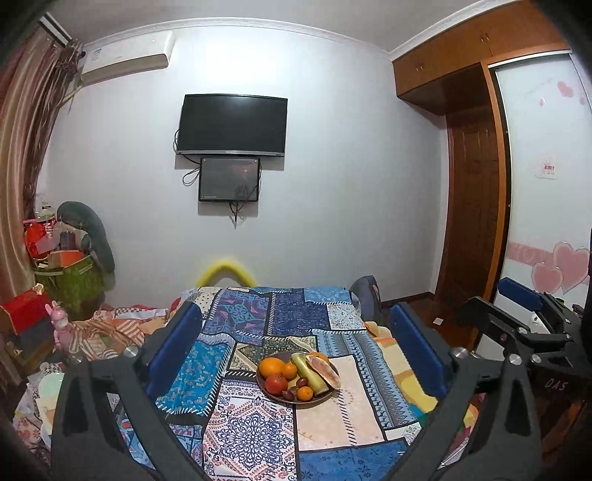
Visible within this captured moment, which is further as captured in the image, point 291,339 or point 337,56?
point 337,56

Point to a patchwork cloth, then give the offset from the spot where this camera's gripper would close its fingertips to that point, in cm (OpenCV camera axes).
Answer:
(333, 418), offset (7.4, 32.4, 21.4)

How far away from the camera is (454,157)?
5.883 ft

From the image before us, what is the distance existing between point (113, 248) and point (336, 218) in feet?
5.606

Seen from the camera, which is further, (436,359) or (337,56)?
(337,56)

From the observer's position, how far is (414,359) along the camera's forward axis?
8.8cm

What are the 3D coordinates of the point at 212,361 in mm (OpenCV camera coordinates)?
(-210, 308, 482)

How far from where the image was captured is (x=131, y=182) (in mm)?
1238

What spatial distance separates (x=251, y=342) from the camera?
2.001 ft

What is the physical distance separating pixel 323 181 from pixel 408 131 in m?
1.048

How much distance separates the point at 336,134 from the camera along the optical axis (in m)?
1.595

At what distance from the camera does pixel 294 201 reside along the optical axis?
1.593 m

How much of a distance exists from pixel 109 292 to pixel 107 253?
0.369 metres

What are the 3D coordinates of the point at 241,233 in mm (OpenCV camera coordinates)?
(-375, -37, 1530)

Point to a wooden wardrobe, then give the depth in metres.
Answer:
(477, 185), 1.554 metres

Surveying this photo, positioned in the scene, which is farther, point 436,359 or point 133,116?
point 133,116

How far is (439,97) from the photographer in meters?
1.451

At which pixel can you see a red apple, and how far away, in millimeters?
(276, 384), 397 millimeters

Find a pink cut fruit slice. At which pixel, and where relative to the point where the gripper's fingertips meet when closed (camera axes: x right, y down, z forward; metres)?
(326, 372), offset (0.065, 0.258, 0.303)

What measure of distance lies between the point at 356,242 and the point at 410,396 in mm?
1469

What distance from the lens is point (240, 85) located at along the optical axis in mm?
1333

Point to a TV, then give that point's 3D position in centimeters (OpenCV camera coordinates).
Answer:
(232, 125), at (-42.0, -74.3, 132.0)
